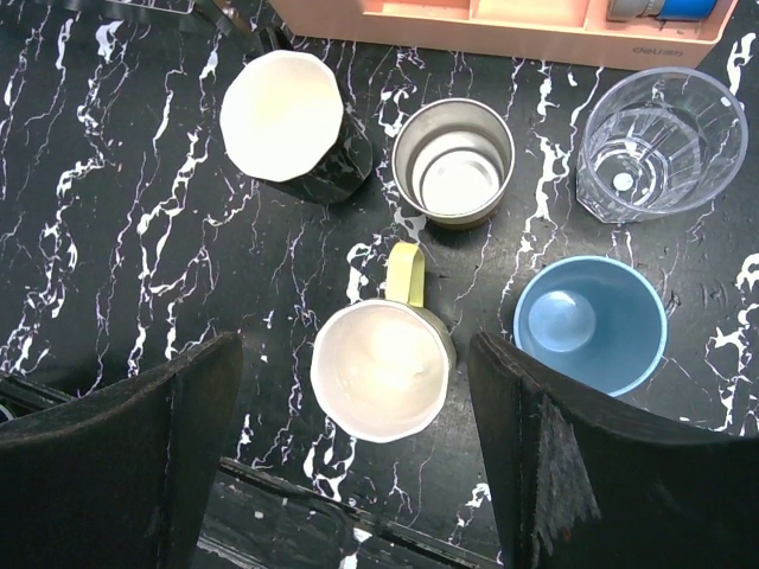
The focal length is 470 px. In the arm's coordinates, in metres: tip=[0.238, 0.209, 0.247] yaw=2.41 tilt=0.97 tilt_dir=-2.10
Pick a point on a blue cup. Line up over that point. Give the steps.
Blue cup: pixel (588, 319)
Where the gripper would land: (423, 331)
Gap right in the picture ≈ 0.106 m
Gap up in the picture ≈ 0.006 m
Picture right, in the arm's axes = (cos(yaw), sin(yaw)) = (cos(2.41), sin(2.41)) = (-0.744, 0.668)
Picture up, in the arm's axes = (-sin(yaw), cos(yaw)) = (-0.668, -0.744)
Move = gap right × picture right + gap up × picture up = 0.106 × (-0.744, 0.668) + 0.006 × (-0.668, -0.744) = (-0.083, 0.066) m
Target = tip + move = (0.238, 0.209) + (-0.083, 0.066) = (0.155, 0.275) m
Length of the move = √((-0.083)² + 0.066²) = 0.106 m
Lined up already (within 0.02 m)? 0.106 ≥ 0.02, so no
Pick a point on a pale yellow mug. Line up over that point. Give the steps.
Pale yellow mug: pixel (383, 364)
Where the gripper would land: (423, 331)
Gap right in the picture ≈ -0.032 m
Gap up in the picture ≈ -0.023 m
Picture right, in the arm's axes = (cos(yaw), sin(yaw)) = (cos(2.41), sin(2.41)) = (-0.744, 0.668)
Picture up, in the arm's axes = (-sin(yaw), cos(yaw)) = (-0.668, -0.744)
Move = gap right × picture right + gap up × picture up = -0.032 × (-0.744, 0.668) + (-0.023) × (-0.668, -0.744) = (0.039, -0.004) m
Target = tip + move = (0.238, 0.209) + (0.039, -0.004) = (0.277, 0.205) m
Length of the move = √(0.039² + (-0.004)²) = 0.039 m
Lined up already (within 0.02 m)? 0.039 ≥ 0.02, so no
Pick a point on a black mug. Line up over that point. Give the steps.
Black mug: pixel (291, 133)
Where the gripper would land: (423, 331)
Gap right in the picture ≈ -0.081 m
Gap up in the picture ≈ 0.123 m
Picture right, in the arm's axes = (cos(yaw), sin(yaw)) = (cos(2.41), sin(2.41)) = (-0.744, 0.668)
Picture up, in the arm's axes = (-sin(yaw), cos(yaw)) = (-0.668, -0.744)
Move = gap right × picture right + gap up × picture up = -0.081 × (-0.744, 0.668) + 0.123 × (-0.668, -0.744) = (-0.022, -0.146) m
Target = tip + move = (0.238, 0.209) + (-0.022, -0.146) = (0.216, 0.063) m
Length of the move = √((-0.022)² + (-0.146)²) = 0.148 m
Lined up already (within 0.02 m)? 0.148 ≥ 0.02, so no
